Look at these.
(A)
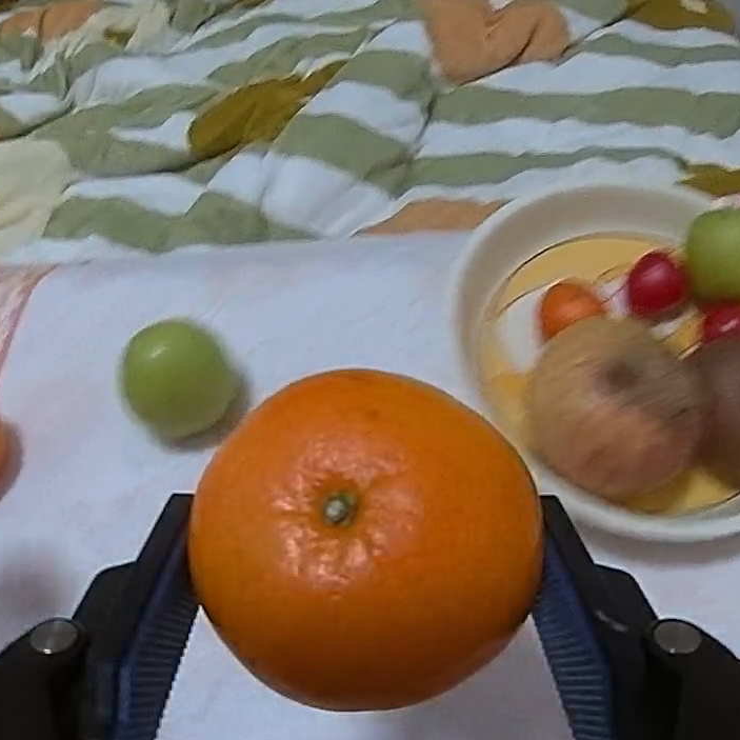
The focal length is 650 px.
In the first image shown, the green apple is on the left.
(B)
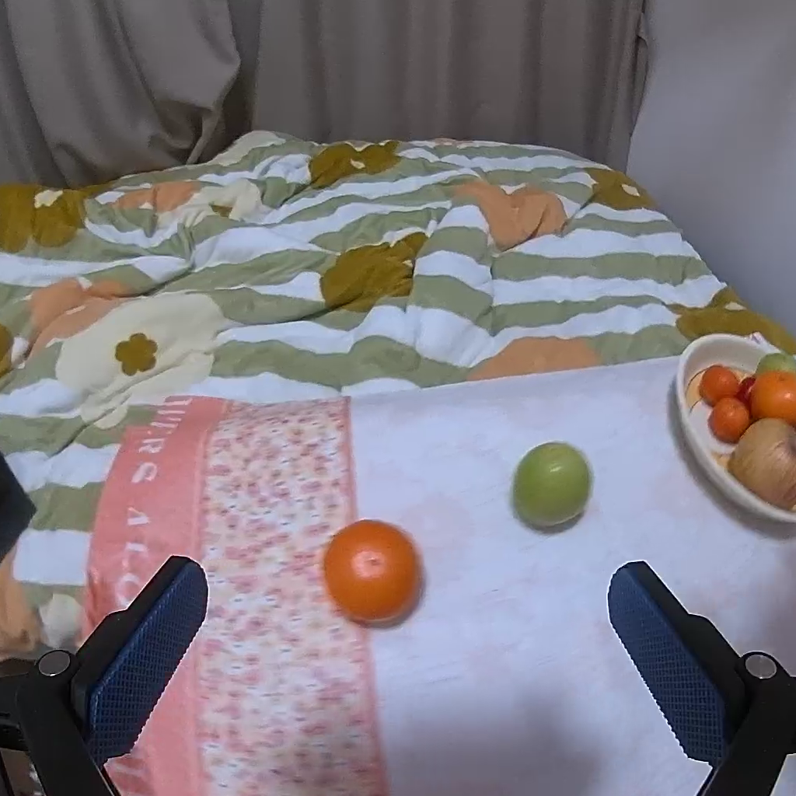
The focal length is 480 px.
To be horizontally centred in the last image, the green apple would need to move left.
